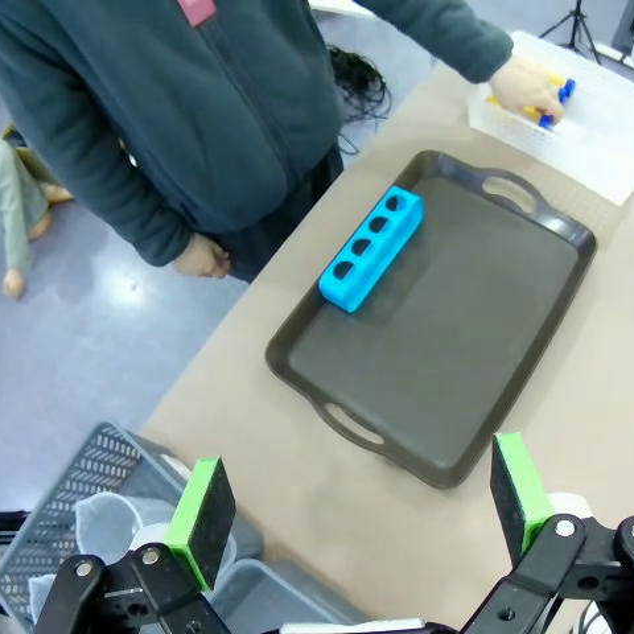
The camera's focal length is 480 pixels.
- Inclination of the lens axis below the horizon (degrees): 66
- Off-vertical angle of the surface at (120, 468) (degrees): 2
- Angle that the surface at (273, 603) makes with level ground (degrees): 0
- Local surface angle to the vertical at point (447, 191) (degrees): 89
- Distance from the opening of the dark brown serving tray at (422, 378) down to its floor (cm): 2.2
